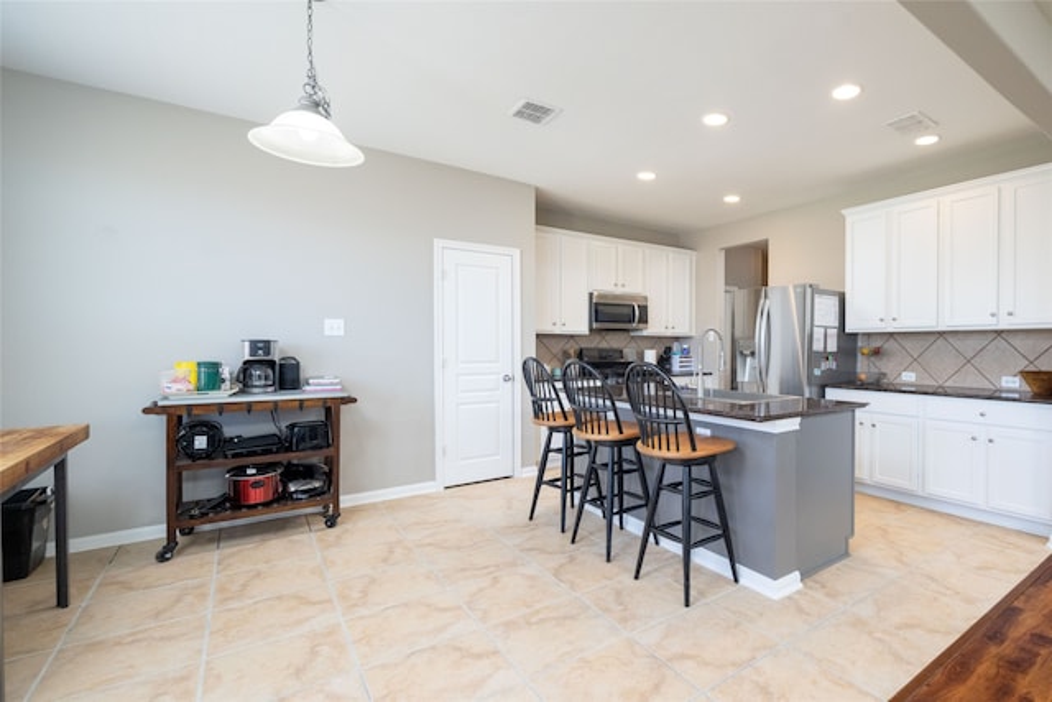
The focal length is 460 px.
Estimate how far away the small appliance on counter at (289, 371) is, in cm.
313.7
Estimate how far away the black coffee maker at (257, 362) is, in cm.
302.1
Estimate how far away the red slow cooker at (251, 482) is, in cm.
287.9
